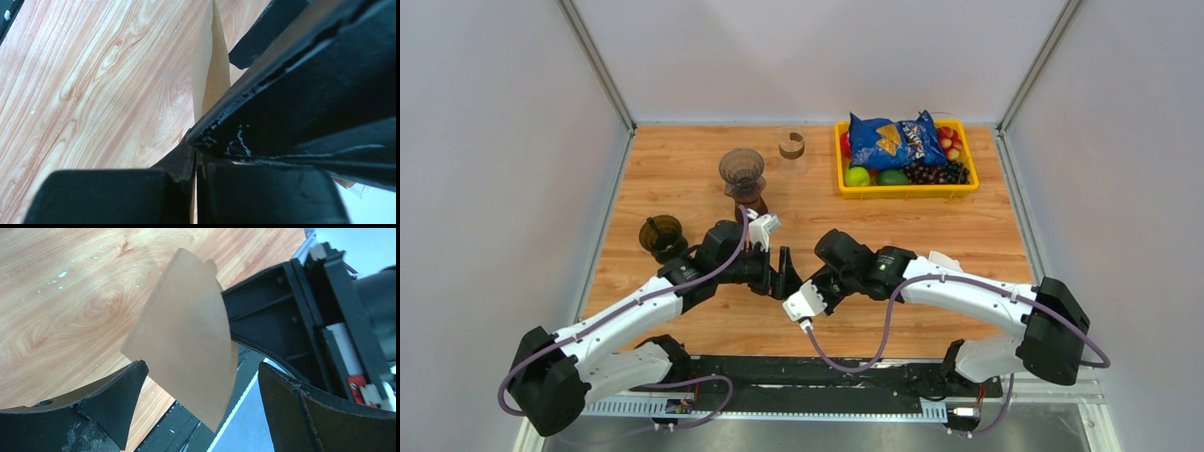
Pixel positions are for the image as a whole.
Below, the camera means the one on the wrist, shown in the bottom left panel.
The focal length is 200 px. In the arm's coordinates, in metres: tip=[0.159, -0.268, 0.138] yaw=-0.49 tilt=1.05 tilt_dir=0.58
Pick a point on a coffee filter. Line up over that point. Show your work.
Coffee filter: at (192, 335)
Where the gripper would land: (199, 365)
Error right in the image ≈ -0.001 m
Error up in the image ≈ 0.022 m
Image right, in the arm's axes = (cos(yaw), sin(yaw)) = (cos(-0.49), sin(-0.49)) = (0.882, -0.471)
Image up, in the arm's axes = (-sin(yaw), cos(yaw)) = (0.471, 0.882)
Move = error right * image right + error up * image up = -0.001 * (0.882, -0.471) + 0.022 * (0.471, 0.882) = (0.009, 0.020) m
New position = tip + move = (0.159, -0.268) + (0.009, 0.020) = (0.168, -0.248) m
Length of the move = sqrt(0.009^2 + 0.020^2) = 0.022 m
Lined up before moving (within 0.02 m)? 0.022 >= 0.02, so no
